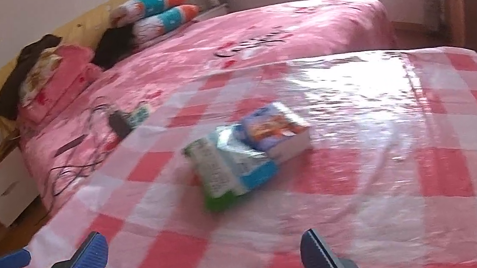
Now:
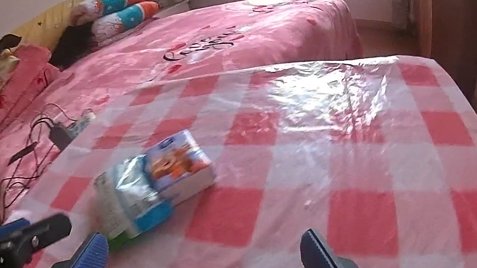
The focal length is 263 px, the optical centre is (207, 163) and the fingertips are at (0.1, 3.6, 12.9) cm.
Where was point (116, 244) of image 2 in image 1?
[222, 203]
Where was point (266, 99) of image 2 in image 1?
[339, 80]
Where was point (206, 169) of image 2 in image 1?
[306, 132]
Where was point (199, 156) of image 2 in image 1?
[298, 120]
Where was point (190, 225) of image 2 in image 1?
[296, 181]
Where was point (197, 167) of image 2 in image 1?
[299, 129]
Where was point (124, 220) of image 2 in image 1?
[231, 178]
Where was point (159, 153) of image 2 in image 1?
[256, 120]
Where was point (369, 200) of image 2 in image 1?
[445, 155]
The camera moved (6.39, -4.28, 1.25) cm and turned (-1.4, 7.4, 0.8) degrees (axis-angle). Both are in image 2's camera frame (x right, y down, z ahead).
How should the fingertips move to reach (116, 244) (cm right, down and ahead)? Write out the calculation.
Same point in image 1: (222, 203)
Lens distortion: too large to triangulate
Estimated depth ≈ 21.5 cm
Right of the camera ≈ -8.0 cm
Down from the camera ≈ 7.2 cm
From the fingertips = (right, down, depth) - fingertips = (-8.0, 7.2, 21.5) - (0.1, 3.6, 12.9) = (-8.1, 3.6, 8.6) cm
Would closing now pinch that exact spot? no
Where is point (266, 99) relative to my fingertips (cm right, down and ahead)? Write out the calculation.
Same point in image 1: (339, 80)
Lens distortion: too large to triangulate
Estimated depth ≈ 31.9 cm
Right of the camera ≈ 7.5 cm
Down from the camera ≈ -8.1 cm
From the fingertips = (right, down, depth) - fingertips = (7.5, -8.1, 31.9) - (0.1, 3.6, 12.9) = (7.4, -11.7, 19.0) cm
Would closing now pinch that exact spot? no
